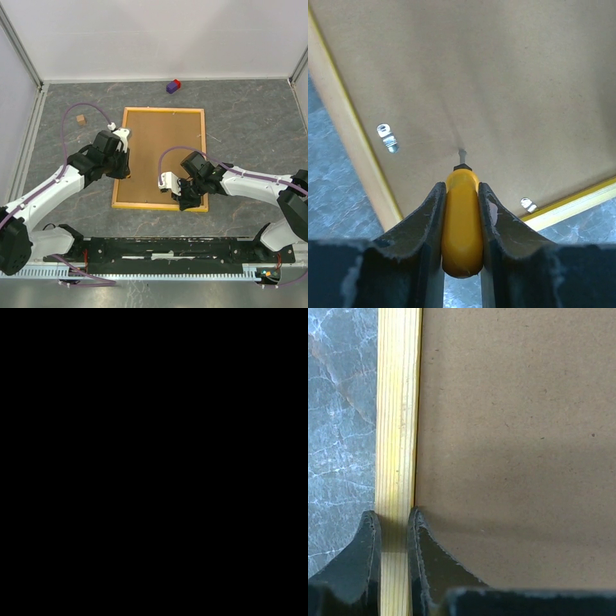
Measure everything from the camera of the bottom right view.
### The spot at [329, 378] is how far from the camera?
Roughly 14.8 centimeters.

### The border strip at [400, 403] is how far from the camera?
Roughly 13.4 centimeters.

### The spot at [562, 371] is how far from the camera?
Roughly 14.2 centimeters.

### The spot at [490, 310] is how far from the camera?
Roughly 13.7 centimeters.

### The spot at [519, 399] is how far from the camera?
Roughly 14.4 centimeters.

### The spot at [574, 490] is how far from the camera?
Roughly 15.2 centimeters.

